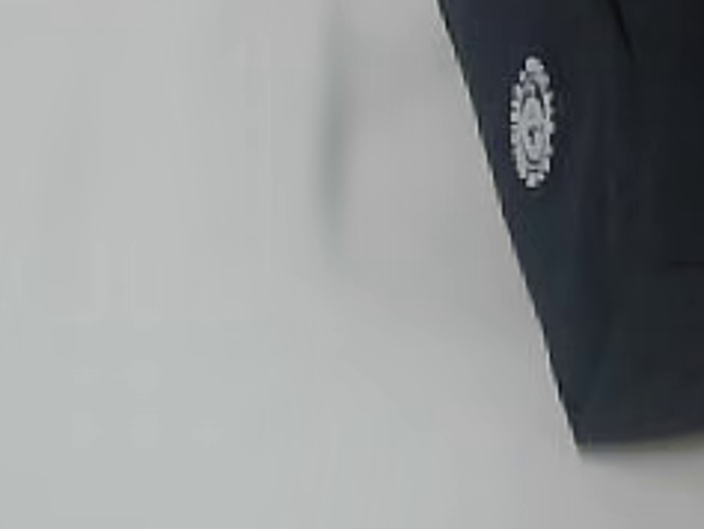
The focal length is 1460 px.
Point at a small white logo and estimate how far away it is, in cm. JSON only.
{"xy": [533, 102], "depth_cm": 31.6}
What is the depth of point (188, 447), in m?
0.34
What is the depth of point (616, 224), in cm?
27.9
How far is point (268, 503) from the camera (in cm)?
33.3
